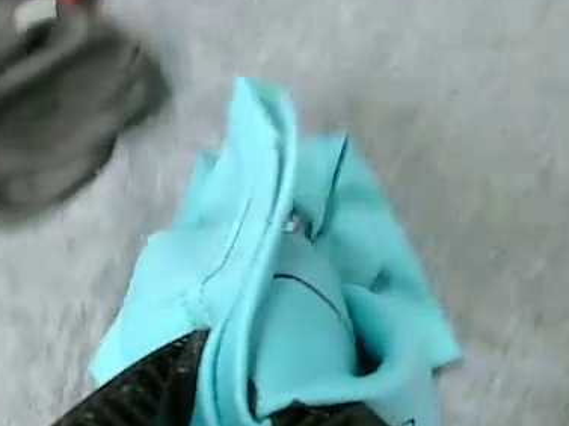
Please verify whether the lens is less than 71 cm from pixel x=442, y=369. Yes
Quick one: depth of pixel x=0, y=108? Tell me briefly. It's 28.5 cm away.
Which object lies further away from the lens, pixel x=449, y=191 or pixel x=12, y=64? Tell me briefly. Pixel x=449, y=191.
What's the camera depth reading for pixel x=544, y=221? Tell me briefly. Roughly 32.1 cm.
